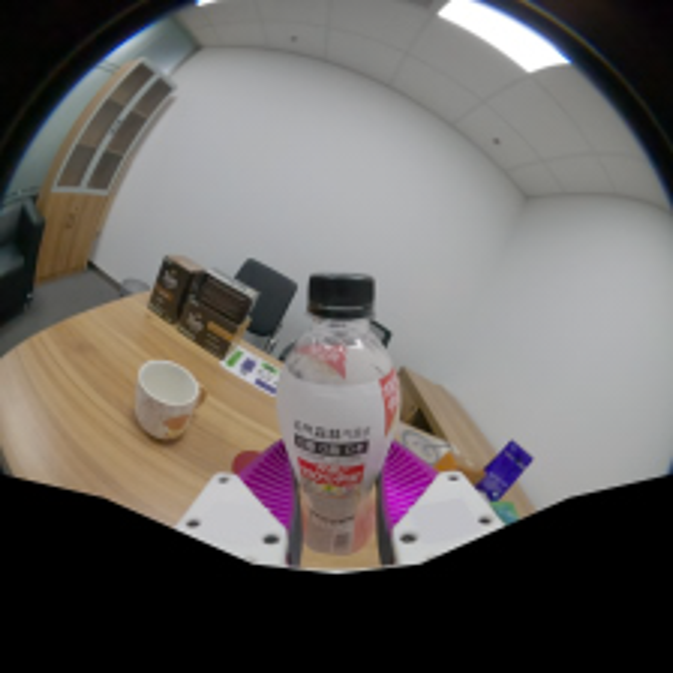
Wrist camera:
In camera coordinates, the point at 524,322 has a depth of 4.4 feet.
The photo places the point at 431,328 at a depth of 6.4 feet.
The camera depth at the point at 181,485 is 0.8 feet.
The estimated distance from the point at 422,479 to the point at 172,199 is 7.2 feet.
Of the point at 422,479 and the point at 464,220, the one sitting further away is the point at 464,220.
